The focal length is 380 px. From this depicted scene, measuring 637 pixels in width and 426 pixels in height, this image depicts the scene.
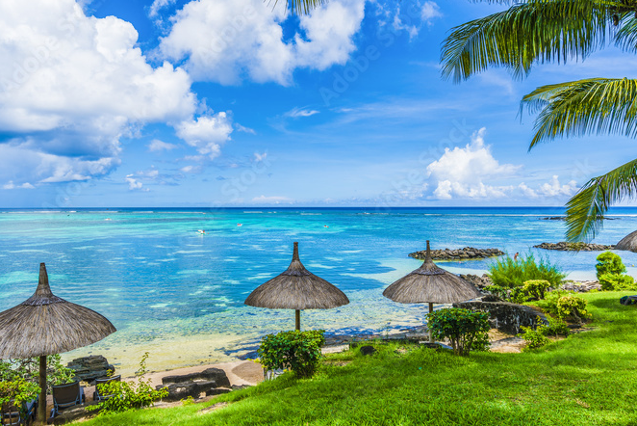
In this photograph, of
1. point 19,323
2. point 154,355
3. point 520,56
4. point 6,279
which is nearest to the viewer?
point 19,323

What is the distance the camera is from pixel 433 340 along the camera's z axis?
25.1 ft

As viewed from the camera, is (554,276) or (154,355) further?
(554,276)

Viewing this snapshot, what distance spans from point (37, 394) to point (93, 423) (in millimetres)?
1682

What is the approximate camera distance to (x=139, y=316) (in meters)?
13.5

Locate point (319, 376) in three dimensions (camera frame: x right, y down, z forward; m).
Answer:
(0.00, 2.64, 6.18)

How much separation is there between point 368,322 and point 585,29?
10312 mm

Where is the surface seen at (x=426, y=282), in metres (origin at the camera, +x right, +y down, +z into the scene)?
(2.27, 1.47, 8.11)

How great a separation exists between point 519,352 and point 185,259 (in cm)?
2359

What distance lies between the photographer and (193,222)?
74.3 meters

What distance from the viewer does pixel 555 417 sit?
3.87 meters

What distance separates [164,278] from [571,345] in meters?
18.7

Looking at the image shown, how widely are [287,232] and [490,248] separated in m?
25.2

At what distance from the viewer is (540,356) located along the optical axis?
6452 millimetres

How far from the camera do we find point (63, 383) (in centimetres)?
729

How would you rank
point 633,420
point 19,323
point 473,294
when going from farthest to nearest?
point 473,294 → point 19,323 → point 633,420

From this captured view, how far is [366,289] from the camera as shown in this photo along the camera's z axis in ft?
59.5

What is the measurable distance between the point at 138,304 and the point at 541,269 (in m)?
15.6

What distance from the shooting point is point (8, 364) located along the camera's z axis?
660cm

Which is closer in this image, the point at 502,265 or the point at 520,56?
the point at 520,56

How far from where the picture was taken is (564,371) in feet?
17.7

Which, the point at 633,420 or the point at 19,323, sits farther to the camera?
the point at 19,323

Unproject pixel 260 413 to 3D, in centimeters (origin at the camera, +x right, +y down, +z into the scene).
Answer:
(-70, 238, 452)
